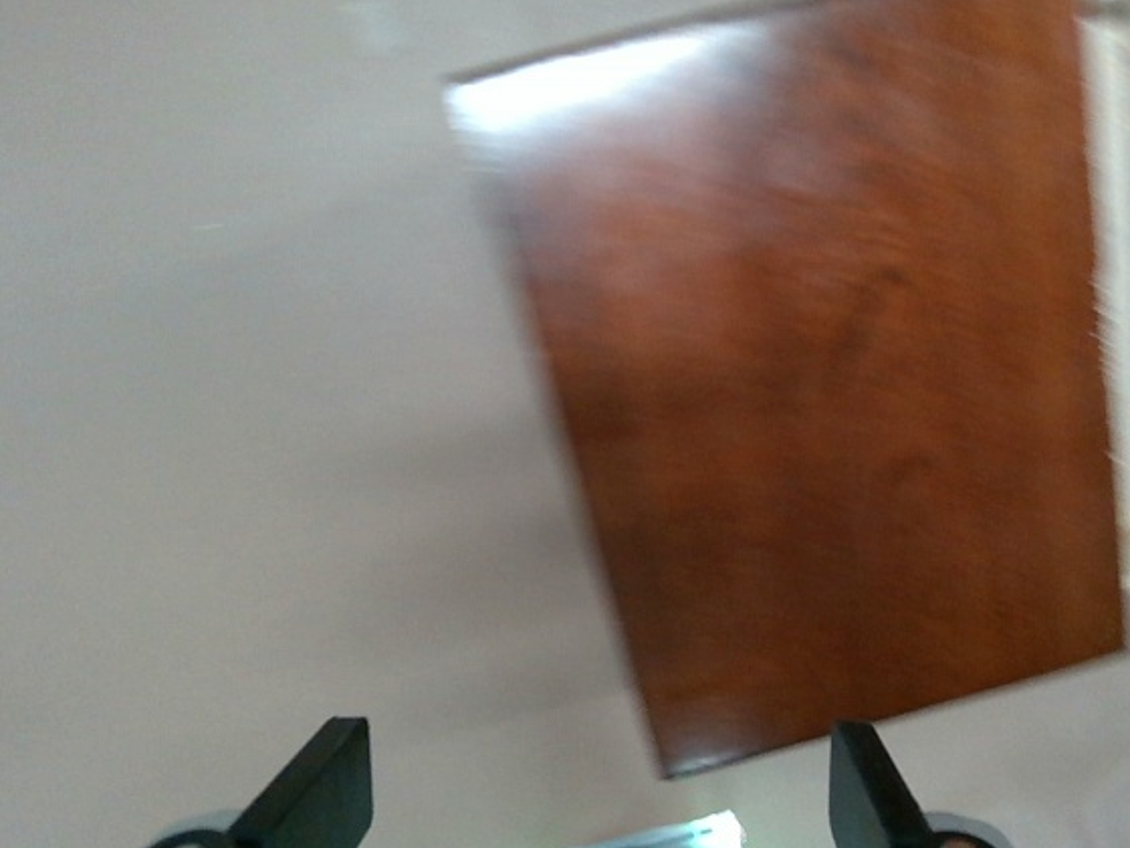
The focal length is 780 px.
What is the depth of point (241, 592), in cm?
56.7
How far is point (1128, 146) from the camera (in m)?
0.501
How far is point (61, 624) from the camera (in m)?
0.562
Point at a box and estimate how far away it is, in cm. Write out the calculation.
Pixel: (810, 372)
Endpoints: (751, 9), (937, 703)
Apparent size = sqrt((937 - 751)**2 + (703 - 9)**2) = 718 px
Actual size ~ 33.6 cm
Distance = focal length * actual size / apparent size = 780 * 33.6 / 718 = 36.5 cm
